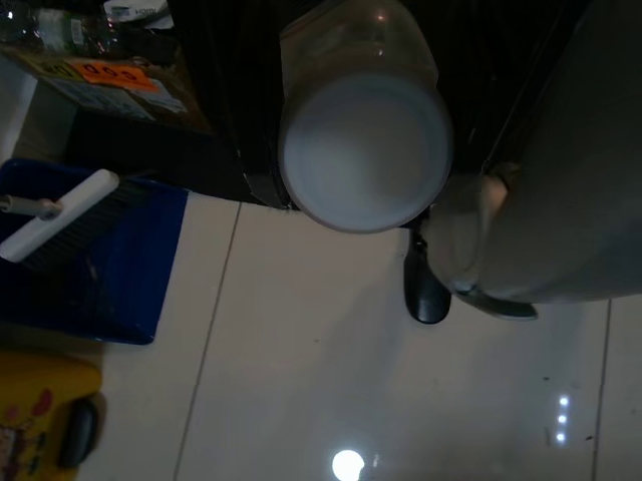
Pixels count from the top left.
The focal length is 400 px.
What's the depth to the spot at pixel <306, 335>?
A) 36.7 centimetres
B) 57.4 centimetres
B)
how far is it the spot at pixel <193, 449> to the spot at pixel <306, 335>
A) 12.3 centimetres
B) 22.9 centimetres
B)
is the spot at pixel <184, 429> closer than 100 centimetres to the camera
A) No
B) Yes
B)
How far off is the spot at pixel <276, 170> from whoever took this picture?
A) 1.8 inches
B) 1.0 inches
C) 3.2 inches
C)
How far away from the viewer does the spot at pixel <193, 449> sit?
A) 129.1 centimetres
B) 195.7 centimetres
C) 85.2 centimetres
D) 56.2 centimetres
D)
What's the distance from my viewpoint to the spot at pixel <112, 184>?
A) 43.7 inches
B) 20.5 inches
B)
